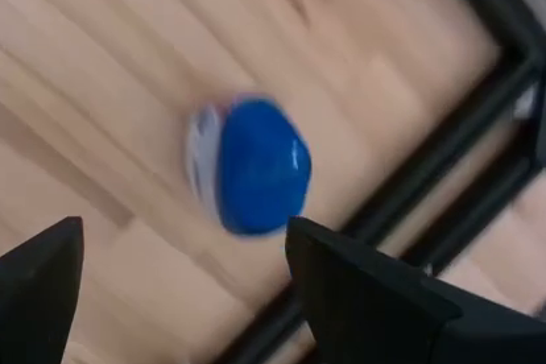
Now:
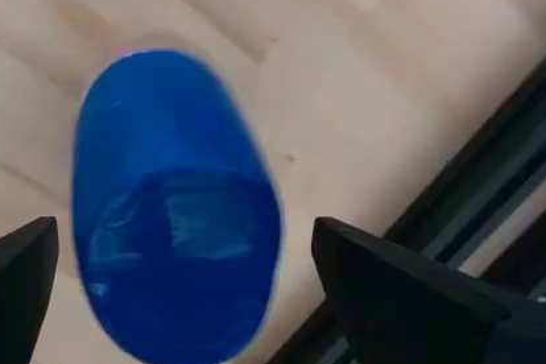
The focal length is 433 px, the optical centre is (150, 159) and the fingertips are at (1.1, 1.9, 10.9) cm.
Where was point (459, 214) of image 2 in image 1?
[388, 206]
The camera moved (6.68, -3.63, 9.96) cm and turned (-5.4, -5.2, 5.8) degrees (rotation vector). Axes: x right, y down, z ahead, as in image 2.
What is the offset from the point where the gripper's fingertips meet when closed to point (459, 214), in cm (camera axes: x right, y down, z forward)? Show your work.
Same point in image 1: (388, 206)
Lens distortion: small
Corrected for the turn = (388, 206) rotated by (5.4, 5.2, -5.8) degrees = (443, 139)
Parallax in y = 139 - 214 = -75 px
Pixels from centre = 139 - 159 = -20 px
Depth = (focal length * move down - pixels from centre * move ahead) / parallax = (433 * (-3.63) - (-20) * 9.96) / (-75) = (-1571.79 - (-199.2)) / (-75) = -1372.59 / (-75) = 18.3 cm
Right of the camera: about 13.3 cm
Down from the camera: about 2.4 cm
From the fingertips = (right, down, depth) - fingertips = (13.3, 2.4, 18.3) - (1.1, 1.9, 10.9) = (12.2, 0.5, 7.4) cm
Between the fingers? no
